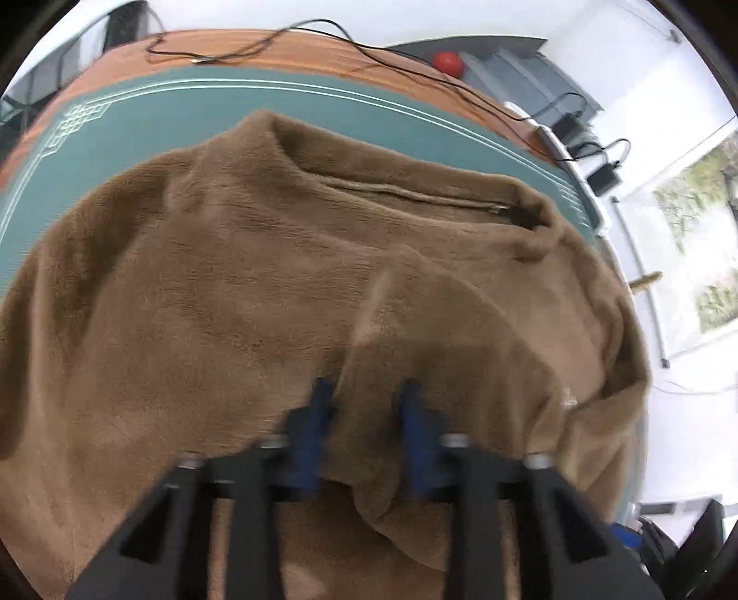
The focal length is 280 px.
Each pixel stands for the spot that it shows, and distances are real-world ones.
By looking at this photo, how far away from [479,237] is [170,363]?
201mm

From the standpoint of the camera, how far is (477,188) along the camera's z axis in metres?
0.195

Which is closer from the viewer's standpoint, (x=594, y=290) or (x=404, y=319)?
(x=404, y=319)

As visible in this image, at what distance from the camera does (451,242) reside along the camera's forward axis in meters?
0.177

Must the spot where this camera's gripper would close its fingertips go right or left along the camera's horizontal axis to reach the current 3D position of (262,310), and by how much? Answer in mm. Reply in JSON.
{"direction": "left", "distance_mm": 47}

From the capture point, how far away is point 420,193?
18.1cm

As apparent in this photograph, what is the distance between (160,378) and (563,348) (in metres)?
0.286

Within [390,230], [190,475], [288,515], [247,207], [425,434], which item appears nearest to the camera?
[190,475]

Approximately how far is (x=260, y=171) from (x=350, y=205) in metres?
0.054

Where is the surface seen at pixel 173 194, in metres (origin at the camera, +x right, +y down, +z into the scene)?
(-0.101, -0.064, 0.115)

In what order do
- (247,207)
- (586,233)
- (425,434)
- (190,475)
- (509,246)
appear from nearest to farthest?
(190,475) → (425,434) → (247,207) → (509,246) → (586,233)

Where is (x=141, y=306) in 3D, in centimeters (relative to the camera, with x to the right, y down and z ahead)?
(-10.3, -0.4, 10.2)

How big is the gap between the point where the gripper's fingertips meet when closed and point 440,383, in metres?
0.038

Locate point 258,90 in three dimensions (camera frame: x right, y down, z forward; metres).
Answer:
(-0.098, -0.212, 0.190)

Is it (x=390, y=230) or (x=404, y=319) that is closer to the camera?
(x=404, y=319)

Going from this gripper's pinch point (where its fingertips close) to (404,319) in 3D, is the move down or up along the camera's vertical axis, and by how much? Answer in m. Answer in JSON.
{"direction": "up", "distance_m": 0.033}

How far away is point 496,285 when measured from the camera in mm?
191

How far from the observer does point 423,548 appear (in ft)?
0.340

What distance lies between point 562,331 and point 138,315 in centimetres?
30.3

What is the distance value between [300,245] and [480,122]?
0.425m

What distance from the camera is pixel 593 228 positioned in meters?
0.386

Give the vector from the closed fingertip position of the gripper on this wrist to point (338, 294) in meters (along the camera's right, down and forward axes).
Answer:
(-0.013, -0.045, 0.013)

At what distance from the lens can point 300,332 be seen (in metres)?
0.131

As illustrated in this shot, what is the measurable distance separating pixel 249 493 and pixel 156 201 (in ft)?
0.472

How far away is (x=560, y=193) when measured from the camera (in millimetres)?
411

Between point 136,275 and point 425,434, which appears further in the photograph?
point 136,275

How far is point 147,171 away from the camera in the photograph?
3.93 inches
